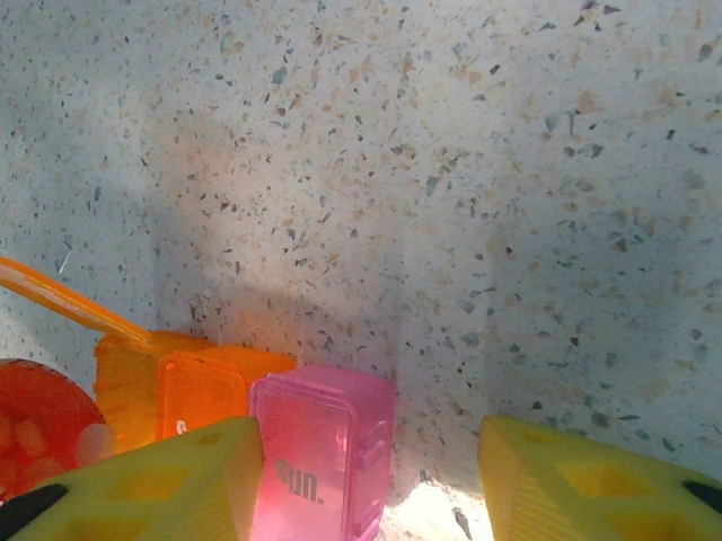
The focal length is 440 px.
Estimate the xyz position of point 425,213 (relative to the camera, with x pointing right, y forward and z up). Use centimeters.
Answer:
(1.4, 10.1, 1.4)

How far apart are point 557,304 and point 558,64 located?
0.159ft

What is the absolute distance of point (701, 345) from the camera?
0.08 metres

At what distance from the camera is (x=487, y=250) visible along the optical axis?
0.312 feet

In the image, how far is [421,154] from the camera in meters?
0.10

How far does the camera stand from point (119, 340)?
116 millimetres

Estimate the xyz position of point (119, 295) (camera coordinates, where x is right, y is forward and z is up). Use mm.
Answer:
(-85, 153, -7)

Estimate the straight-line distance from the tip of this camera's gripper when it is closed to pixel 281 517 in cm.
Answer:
2.6

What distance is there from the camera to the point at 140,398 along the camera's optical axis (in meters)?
0.12

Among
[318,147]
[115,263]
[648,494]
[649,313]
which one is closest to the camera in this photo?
[648,494]

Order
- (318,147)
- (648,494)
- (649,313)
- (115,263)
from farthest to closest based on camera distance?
(115,263) → (318,147) → (649,313) → (648,494)

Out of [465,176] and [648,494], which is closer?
[648,494]

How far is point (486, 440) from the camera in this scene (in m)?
0.09

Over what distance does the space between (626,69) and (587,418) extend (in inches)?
2.67

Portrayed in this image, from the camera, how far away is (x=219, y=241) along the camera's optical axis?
0.13 metres

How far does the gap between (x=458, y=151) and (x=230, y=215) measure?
0.07m

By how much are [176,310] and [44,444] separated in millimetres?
52

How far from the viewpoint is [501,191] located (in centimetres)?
9.4

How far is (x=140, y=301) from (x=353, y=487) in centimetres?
10.0

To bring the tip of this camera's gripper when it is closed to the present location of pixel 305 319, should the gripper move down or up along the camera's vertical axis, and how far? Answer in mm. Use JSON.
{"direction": "up", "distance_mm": 23}

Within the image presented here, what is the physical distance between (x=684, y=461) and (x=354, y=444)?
6.1 centimetres

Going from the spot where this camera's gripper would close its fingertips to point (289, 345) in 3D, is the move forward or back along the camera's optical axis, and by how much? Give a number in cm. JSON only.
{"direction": "forward", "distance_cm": 2.7}

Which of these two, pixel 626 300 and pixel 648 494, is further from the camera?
pixel 626 300

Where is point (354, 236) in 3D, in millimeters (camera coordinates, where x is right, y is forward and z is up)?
(-2, 110, 10)

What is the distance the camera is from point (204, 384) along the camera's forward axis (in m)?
0.10

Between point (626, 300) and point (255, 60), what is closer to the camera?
point (626, 300)

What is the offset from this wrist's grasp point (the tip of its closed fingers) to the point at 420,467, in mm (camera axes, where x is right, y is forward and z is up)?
(12, 10, -10)
